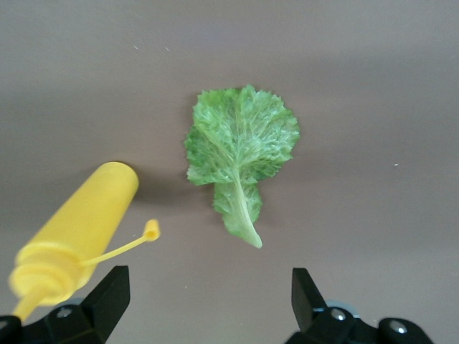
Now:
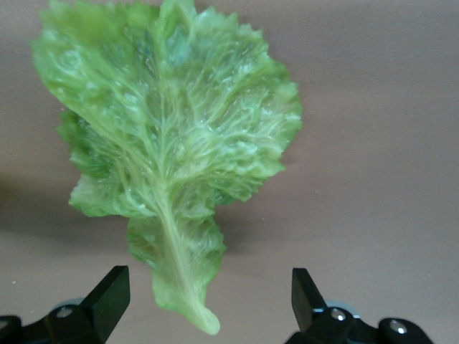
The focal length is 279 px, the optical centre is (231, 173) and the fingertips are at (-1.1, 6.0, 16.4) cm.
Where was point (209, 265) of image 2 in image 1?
[254, 212]
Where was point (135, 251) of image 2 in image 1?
[218, 204]
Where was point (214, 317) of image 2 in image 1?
[259, 238]
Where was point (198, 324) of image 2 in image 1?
[251, 241]
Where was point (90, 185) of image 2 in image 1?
[194, 170]
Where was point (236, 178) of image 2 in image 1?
[268, 164]
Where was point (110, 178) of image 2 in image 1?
[204, 166]
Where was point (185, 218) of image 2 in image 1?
[244, 184]
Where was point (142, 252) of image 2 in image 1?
[221, 204]
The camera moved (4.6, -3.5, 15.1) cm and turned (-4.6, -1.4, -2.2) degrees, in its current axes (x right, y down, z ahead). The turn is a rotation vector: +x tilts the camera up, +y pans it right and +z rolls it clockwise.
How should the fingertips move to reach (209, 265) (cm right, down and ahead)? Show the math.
Match in image 1: (254, 212)
Lens distortion: small
Without the rotation = (254, 212) rotated by (4.6, 1.4, 2.2) degrees = (260, 190)
Disparity in y = 190 − 265 = -75 px
Pixels from centre = 190 − 173 = 17 px
Depth = (focal length × move down − pixels from centre × move ahead) ÷ disparity = (279 × (-3.5) − 17 × 15.1) ÷ (-75) = (-976.5 − 256.7) ÷ (-75) = -1233.2 ÷ (-75) = 16.4 cm
Right of the camera = (x − centre x) × depth ÷ focal length = (209 − 231) × 16.4 ÷ 279 = -1.3 cm
Down from the camera = (y − centre y) × depth ÷ focal length = (265 − 173) × 16.4 ÷ 279 = 5.4 cm
From the fingertips = (right, down, depth) − fingertips = (-1.3, 5.4, 16.4) − (-1.1, 6.0, 16.4) = (-0.2, -0.6, 0.0) cm
Would the fingertips close on that exact spot? yes
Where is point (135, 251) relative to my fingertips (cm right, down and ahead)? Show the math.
Match in image 1: (218, 204)
Lens distortion: small
Without the rotation = (218, 204) rotated by (4.6, 1.4, 2.2) degrees = (224, 181)
Disparity in x = 224 − 135 = 89 px
Pixels from centre = 224 − 231 = -7 px
Depth = (focal length × move right − pixels from centre × move ahead) ÷ disparity = (279 × 4.6 − (-7) × 15.1) ÷ 89 = (1283.4 − (-105.7)) ÷ 89 = 1389.1 ÷ 89 = 15.6 cm
Right of the camera = (x − centre x) × depth ÷ focal length = (135 − 231) × 15.6 ÷ 279 = -5.4 cm
Down from the camera = (y − centre y) × depth ÷ focal length = (251 − 173) × 15.6 ÷ 279 = 4.4 cm
From the fingertips = (right, down, depth) − fingertips = (-5.4, 4.4, 15.6) − (-1.1, 6.0, 16.4) = (-4.3, -1.6, -0.8) cm
Would the fingertips close on that exact spot? maybe
